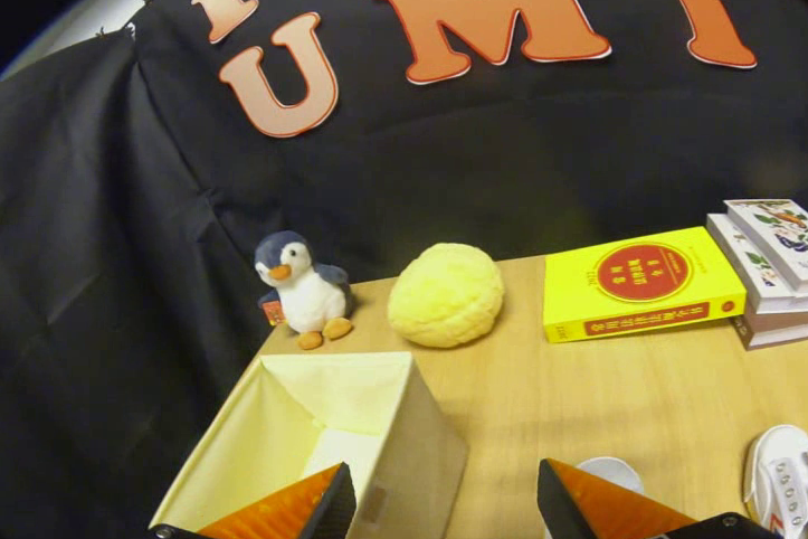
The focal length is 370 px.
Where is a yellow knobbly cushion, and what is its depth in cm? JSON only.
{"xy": [446, 295], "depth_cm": 46.0}
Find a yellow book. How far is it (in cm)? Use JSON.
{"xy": [640, 283], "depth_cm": 41.4}
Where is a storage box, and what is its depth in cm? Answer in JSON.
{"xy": [396, 483], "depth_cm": 22.5}
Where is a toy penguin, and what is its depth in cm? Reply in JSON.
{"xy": [303, 289], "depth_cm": 59.9}
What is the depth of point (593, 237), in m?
0.643
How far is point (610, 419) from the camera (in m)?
0.343
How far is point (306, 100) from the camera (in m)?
0.579
